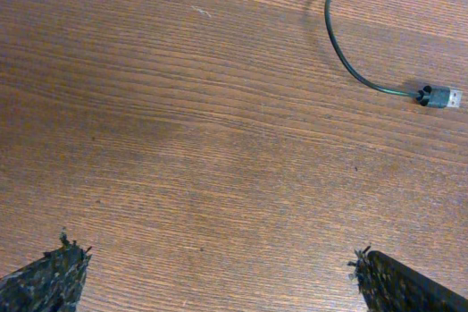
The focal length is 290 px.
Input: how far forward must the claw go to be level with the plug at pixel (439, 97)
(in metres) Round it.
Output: 0.14m
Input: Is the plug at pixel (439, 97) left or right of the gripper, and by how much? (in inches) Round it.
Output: 6in to the right
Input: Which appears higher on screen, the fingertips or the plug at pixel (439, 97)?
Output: the plug at pixel (439, 97)
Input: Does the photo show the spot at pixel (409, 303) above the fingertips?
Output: no
